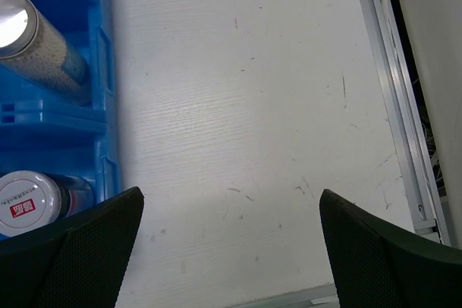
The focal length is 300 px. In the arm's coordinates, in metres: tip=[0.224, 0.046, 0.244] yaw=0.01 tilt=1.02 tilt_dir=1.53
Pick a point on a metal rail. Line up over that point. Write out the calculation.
Metal rail: at (394, 105)
Where the gripper would land: (225, 200)
Error right in the picture ≈ 0.243 m
Error up in the picture ≈ 0.136 m
Picture right, in the arm's axes = (cos(yaw), sin(yaw)) = (cos(0.01), sin(0.01)) = (1.000, 0.010)
Picture up, in the arm's axes = (-sin(yaw), cos(yaw)) = (-0.010, 1.000)
Move = error right × picture right + error up × picture up = 0.243 × (1.000, 0.010) + 0.136 × (-0.010, 1.000) = (0.242, 0.138) m
Goal = tip + move = (0.224, 0.046) + (0.242, 0.138) = (0.466, 0.184) m
Length of the move = √(0.242² + 0.138²) = 0.279 m
Lined up already (within 0.02 m)? 0.279 ≥ 0.02, so no
